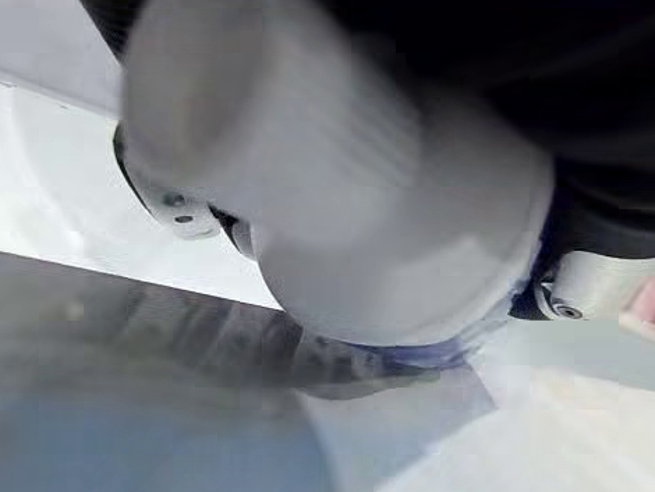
Estimate depth: the surface at (243,78). (Unit: inches)
2.9 inches
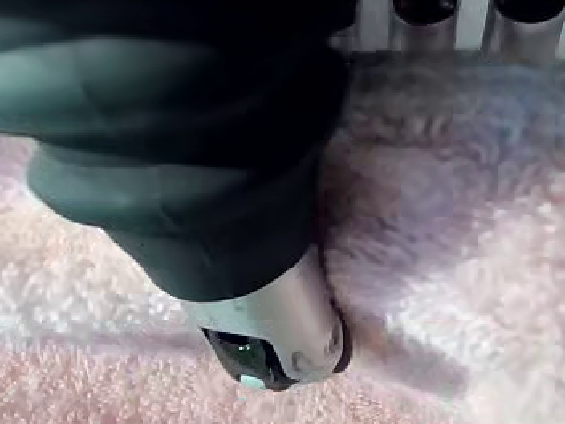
Estimate depth: the surface at (512,20). (Unit: inches)
4.0 inches
